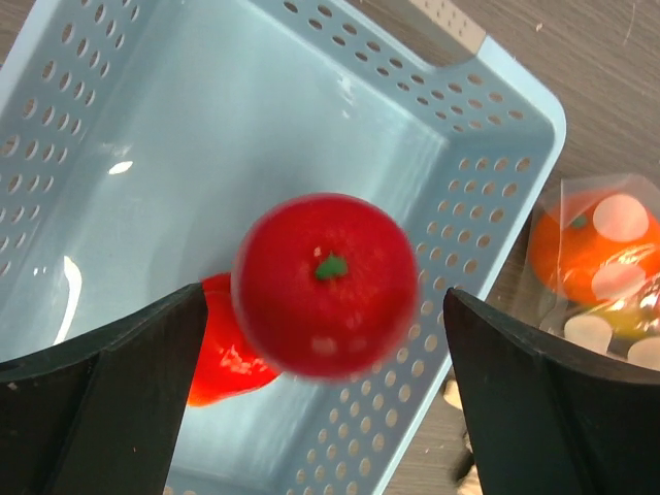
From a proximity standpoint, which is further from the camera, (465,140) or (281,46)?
(465,140)

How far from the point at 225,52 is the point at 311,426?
232mm

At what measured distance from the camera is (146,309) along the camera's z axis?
0.116m

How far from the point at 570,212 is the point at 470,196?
0.262ft

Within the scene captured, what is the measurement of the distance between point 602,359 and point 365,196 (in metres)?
0.186

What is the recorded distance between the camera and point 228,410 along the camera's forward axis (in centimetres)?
25.4

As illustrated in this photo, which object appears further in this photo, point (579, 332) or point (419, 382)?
point (579, 332)

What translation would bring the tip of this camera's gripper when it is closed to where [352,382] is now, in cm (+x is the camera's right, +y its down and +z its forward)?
(1.6, 6.5, 10.2)

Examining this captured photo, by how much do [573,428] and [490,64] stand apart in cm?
15.9

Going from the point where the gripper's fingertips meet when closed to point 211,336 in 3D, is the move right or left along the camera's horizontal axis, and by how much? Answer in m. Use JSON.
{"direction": "left", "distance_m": 0.054}

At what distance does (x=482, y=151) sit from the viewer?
238mm

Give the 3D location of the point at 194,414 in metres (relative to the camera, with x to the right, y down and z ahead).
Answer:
(-0.084, 0.101, 0.248)

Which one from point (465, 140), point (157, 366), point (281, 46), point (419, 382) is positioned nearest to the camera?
point (157, 366)

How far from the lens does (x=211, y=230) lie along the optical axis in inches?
9.14

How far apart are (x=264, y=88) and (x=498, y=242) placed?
0.496 ft

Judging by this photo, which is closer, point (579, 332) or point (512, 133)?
point (512, 133)

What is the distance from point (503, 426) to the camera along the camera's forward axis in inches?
3.88

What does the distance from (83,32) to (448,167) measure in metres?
0.205

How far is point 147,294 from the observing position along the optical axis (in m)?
0.228

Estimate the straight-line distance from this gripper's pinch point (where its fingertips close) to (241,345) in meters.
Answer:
0.068

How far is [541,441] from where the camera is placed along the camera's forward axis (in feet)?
0.265

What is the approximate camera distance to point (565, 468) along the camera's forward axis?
2.93 inches

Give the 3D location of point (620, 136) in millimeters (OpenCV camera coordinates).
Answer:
(229, -89, 315)

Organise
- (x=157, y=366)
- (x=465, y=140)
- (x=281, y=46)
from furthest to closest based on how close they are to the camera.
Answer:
(x=465, y=140) > (x=281, y=46) > (x=157, y=366)

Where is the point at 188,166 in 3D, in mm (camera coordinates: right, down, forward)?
(-78, -46, 222)

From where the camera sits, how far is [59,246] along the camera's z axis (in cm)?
21.0

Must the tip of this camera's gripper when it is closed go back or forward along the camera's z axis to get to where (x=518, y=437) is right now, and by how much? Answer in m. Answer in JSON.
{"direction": "back", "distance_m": 0.058}
